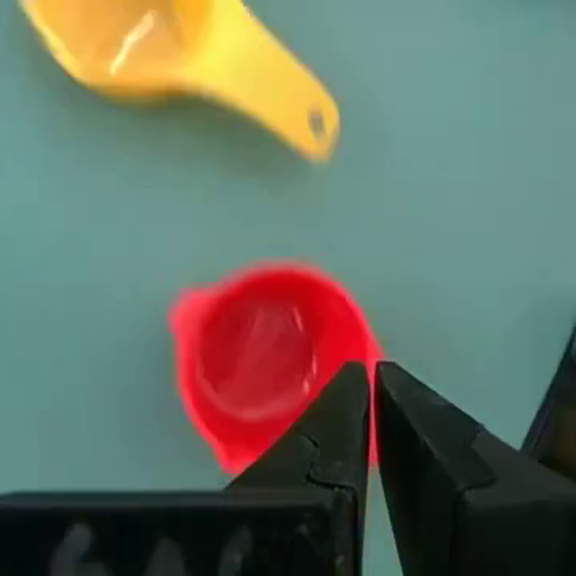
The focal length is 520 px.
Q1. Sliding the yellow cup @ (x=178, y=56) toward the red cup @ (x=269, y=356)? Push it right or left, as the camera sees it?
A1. Right

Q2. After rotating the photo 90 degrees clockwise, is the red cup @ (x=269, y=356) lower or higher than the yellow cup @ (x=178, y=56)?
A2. Lower

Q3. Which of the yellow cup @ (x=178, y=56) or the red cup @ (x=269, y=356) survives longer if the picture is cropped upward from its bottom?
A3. The yellow cup

